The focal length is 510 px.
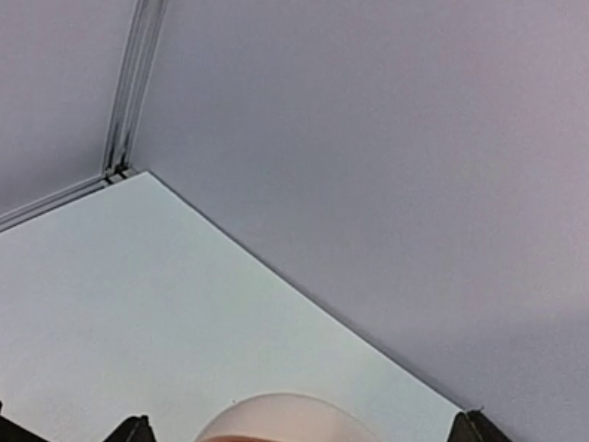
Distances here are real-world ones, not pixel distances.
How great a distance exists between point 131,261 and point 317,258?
0.244m

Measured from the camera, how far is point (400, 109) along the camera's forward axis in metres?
0.533

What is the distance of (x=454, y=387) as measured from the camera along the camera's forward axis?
2.092ft

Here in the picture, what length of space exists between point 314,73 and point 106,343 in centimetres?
38.8

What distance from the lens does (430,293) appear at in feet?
1.977

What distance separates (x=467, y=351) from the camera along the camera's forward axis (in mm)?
606

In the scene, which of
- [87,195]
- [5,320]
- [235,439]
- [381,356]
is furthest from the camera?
[87,195]

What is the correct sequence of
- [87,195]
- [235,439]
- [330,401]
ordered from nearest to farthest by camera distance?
1. [235,439]
2. [330,401]
3. [87,195]

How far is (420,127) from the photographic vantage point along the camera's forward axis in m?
0.530

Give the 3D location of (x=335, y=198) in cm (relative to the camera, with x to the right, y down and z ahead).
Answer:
(5.0, -2.7, 62.2)

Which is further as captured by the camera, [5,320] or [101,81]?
[101,81]

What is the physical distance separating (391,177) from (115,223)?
37.8cm

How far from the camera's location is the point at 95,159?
2.536ft

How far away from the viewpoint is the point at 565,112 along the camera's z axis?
0.440 m

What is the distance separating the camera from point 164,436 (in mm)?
472

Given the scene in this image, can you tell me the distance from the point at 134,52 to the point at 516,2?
518 millimetres

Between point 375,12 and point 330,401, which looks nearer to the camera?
point 375,12

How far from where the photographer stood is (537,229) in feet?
1.647

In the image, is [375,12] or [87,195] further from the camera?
[87,195]

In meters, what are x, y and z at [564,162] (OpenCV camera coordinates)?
(0.272, -0.055, 0.460)

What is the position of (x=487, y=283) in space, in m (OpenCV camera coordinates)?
(0.222, 0.075, 0.557)

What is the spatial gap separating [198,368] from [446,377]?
32.4cm

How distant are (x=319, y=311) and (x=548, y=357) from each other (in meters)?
0.309
